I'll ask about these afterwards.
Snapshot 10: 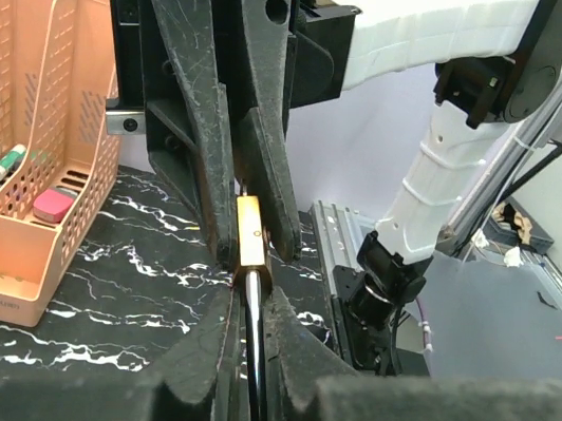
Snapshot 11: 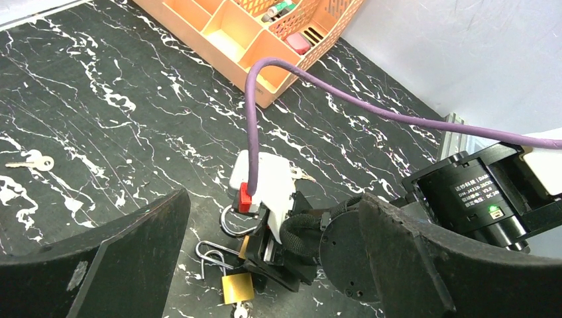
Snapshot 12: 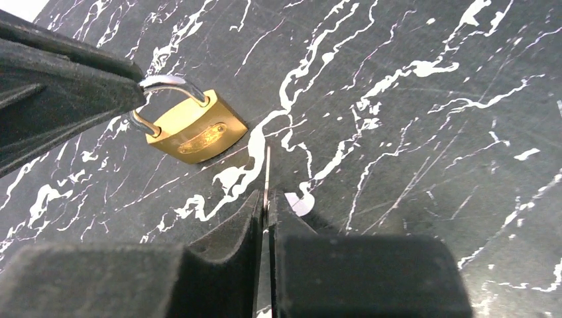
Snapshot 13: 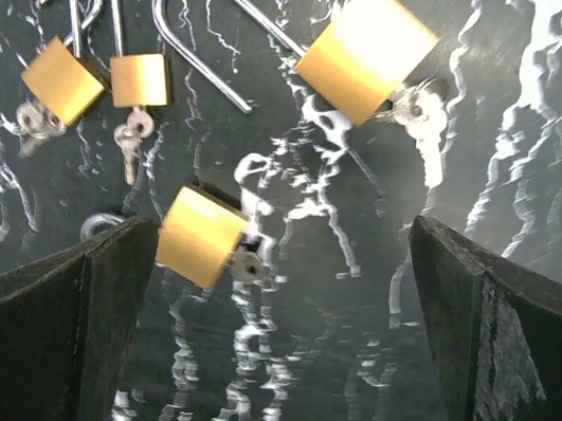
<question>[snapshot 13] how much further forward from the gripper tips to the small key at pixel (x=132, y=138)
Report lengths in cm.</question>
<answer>Roughly 9.7 centimeters</answer>
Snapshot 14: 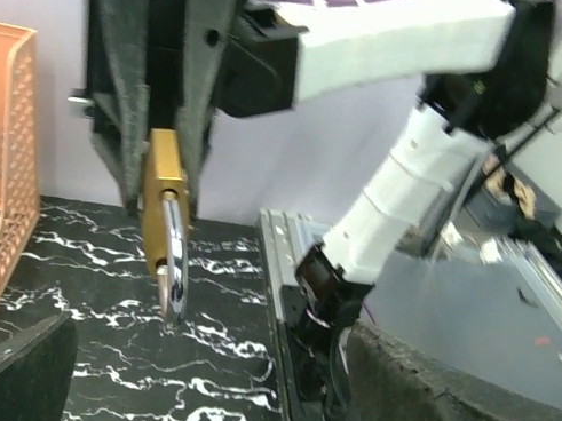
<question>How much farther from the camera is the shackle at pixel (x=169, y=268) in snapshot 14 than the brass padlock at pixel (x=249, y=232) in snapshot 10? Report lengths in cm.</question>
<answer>4.5 centimeters</answer>
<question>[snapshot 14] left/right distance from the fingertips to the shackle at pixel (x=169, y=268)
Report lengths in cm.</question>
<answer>1.4 centimeters left</answer>
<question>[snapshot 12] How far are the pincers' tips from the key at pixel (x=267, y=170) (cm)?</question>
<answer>Roughly 2.9 centimeters</answer>
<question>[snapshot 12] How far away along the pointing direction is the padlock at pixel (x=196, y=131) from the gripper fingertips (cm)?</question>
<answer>Roughly 3.7 centimeters</answer>
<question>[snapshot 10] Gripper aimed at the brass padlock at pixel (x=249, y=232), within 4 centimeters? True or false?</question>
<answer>True</answer>
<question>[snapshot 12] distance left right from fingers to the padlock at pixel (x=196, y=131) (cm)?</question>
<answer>4.0 centimeters left</answer>
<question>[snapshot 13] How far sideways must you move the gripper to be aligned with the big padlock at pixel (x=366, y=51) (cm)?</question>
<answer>3.9 centimeters right</answer>
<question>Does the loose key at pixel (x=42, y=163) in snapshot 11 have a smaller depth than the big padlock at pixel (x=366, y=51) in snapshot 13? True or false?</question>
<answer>False</answer>
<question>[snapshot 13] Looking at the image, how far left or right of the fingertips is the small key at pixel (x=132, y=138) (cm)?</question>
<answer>8.6 centimeters left</answer>
